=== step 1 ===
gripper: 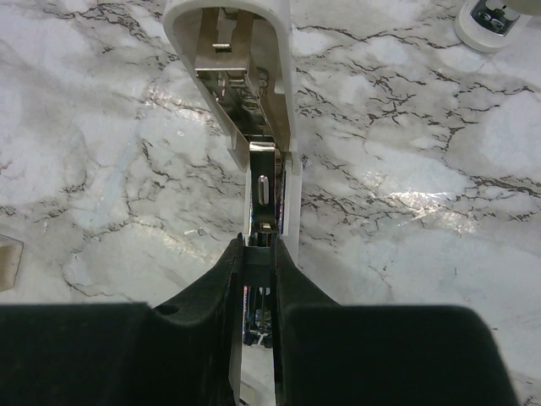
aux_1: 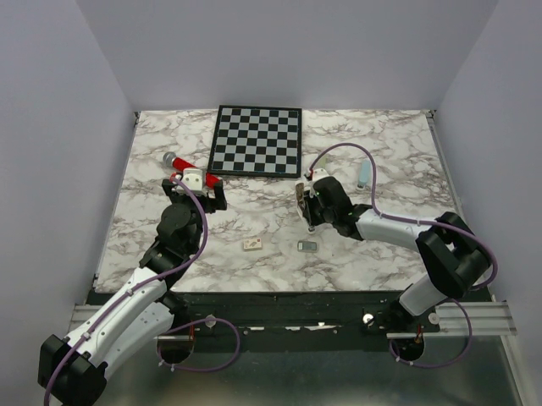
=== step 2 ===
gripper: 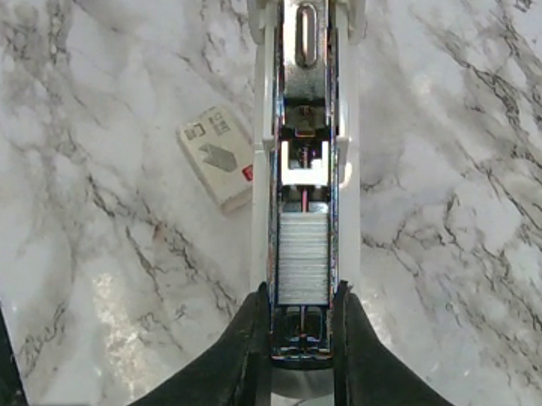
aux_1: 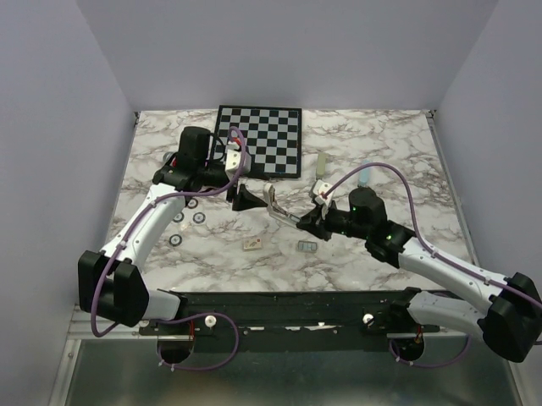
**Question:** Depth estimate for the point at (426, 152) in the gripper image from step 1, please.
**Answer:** Measured from the camera, the point at (426, 152) in the gripper image from step 1 is 17.2 centimetres away.

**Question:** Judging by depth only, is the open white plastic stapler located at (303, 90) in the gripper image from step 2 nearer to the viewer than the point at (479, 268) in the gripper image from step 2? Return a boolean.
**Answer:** True

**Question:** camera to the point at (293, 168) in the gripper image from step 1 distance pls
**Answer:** The estimated depth of the point at (293, 168) in the gripper image from step 1 from the camera is 15.4 centimetres.

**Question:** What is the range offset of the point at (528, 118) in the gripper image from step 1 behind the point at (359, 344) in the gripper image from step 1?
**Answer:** Relative to the point at (359, 344) in the gripper image from step 1, the point at (528, 118) in the gripper image from step 1 is further back by 13.3 centimetres.

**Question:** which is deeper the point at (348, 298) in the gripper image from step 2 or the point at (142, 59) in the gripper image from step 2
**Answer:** Of the point at (348, 298) in the gripper image from step 2 and the point at (142, 59) in the gripper image from step 2, the camera is farther from the point at (142, 59) in the gripper image from step 2.

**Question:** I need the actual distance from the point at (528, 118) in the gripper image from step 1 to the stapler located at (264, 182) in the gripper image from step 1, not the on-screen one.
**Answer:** The point at (528, 118) in the gripper image from step 1 and the stapler located at (264, 182) in the gripper image from step 1 are 13.8 centimetres apart.

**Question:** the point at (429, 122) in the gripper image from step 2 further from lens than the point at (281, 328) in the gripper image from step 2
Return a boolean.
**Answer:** True

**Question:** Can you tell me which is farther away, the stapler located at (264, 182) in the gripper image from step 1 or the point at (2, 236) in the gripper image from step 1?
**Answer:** Depth comparison of the stapler located at (264, 182) in the gripper image from step 1 and the point at (2, 236) in the gripper image from step 1: the farther is the point at (2, 236) in the gripper image from step 1.

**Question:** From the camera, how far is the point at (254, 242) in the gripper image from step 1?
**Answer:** The distance from the camera to the point at (254, 242) in the gripper image from step 1 is 15.4 centimetres.

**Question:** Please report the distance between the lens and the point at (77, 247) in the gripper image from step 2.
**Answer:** The estimated depth of the point at (77, 247) in the gripper image from step 2 from the camera is 33.3 centimetres.

